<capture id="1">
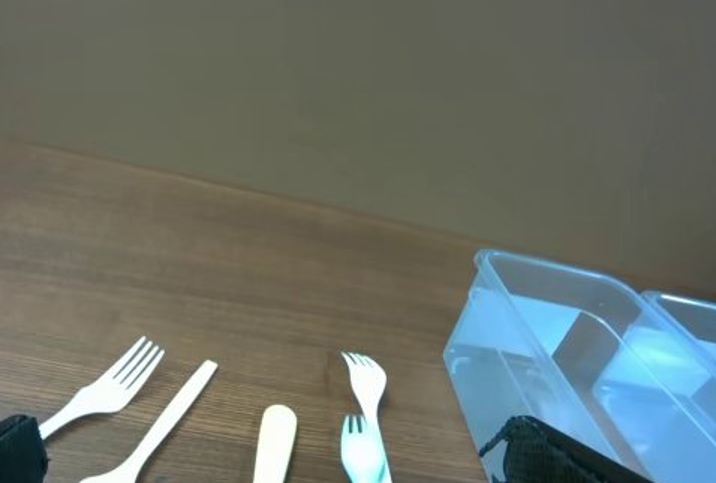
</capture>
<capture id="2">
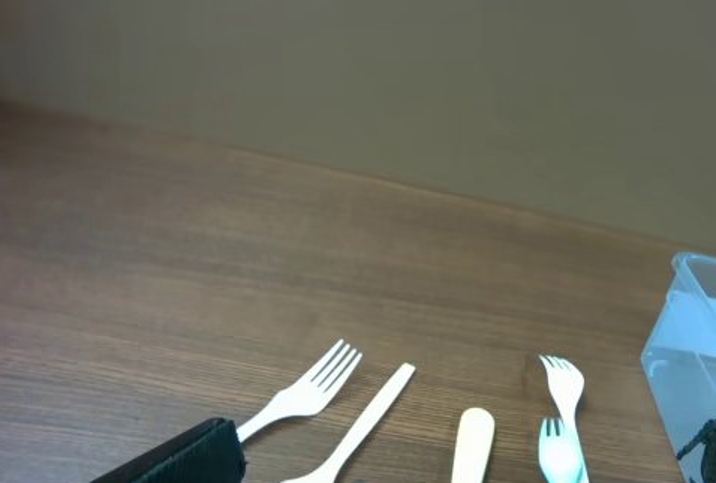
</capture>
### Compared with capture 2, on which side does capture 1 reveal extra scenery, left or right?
right

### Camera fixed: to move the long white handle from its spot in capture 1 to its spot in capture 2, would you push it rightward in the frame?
yes

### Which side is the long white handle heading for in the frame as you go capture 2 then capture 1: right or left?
left

